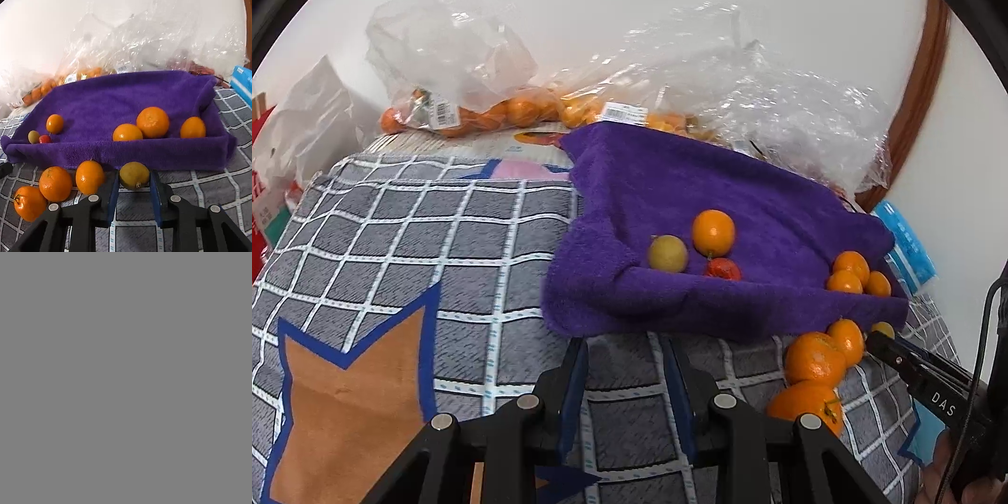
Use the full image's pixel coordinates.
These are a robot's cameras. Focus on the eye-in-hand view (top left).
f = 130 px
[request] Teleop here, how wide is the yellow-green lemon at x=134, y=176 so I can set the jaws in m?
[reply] 0.025 m
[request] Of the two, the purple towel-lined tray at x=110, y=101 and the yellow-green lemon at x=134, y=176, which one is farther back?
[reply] The purple towel-lined tray
